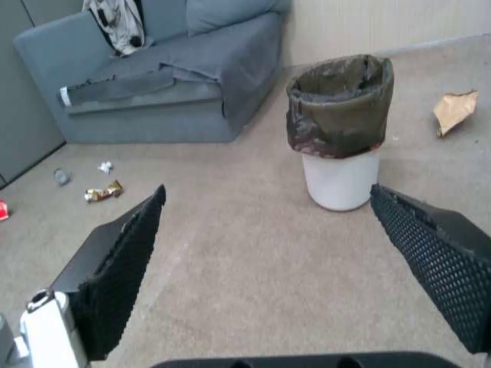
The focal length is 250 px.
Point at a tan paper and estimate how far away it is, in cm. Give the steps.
Position in the image: (454, 108)
Edges: (438, 119), (475, 91)
Span in the image = sqrt((475 - 438)^2 + (119 - 91)^2) = 46 px
Physical span: about 13.9 cm
Depth = focal length * physical span / span in the image = 250 * 13.9 / 46 = 75.5 cm
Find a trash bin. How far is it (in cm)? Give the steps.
Position in the image: (340, 98)
Edges: (287, 132), (384, 132)
Span in the image = 384 - 287 = 97 px
Physical span: about 22.9 cm
Depth = focal length * physical span / span in the image = 250 * 22.9 / 97 = 59.0 cm
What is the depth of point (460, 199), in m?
0.60
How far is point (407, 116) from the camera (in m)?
0.92
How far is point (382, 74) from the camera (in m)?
0.63
